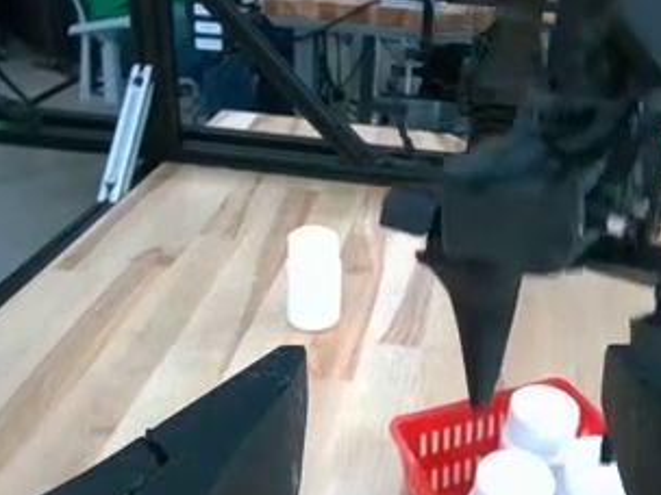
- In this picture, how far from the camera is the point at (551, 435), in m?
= 0.340
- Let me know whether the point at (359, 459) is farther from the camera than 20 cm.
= Yes.
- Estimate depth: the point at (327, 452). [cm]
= 42.5
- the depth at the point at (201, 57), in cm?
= 187.1
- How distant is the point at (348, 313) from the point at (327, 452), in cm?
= 14.8
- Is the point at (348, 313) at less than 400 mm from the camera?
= No.
